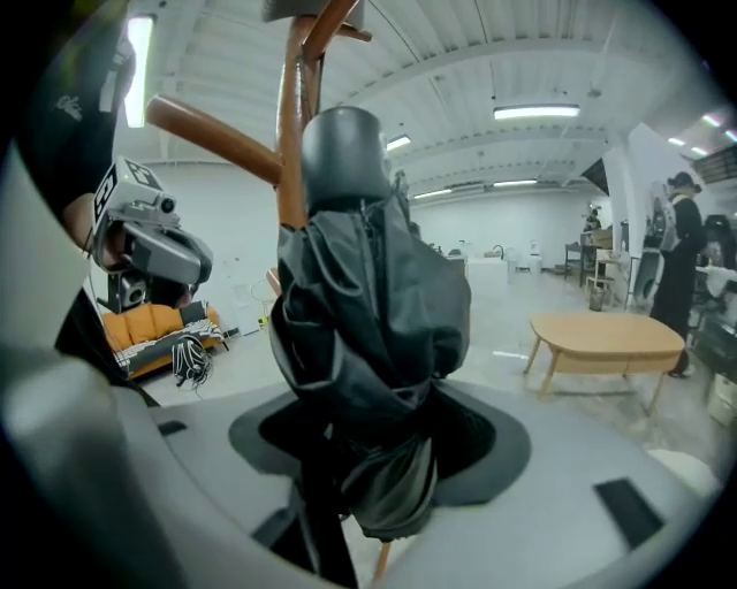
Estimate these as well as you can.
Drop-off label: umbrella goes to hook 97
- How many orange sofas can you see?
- One
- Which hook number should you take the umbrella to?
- Hook 97
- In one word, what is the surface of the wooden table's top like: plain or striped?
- Plain
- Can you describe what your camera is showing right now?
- A folded black umbrella hangs by a brown wooden rack in a large white room, with a wooden table, an orange sofa and people in the background.
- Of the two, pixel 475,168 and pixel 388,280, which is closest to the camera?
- pixel 388,280
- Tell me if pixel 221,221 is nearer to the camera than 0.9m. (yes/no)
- no
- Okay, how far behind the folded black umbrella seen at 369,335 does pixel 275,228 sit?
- 2.74m
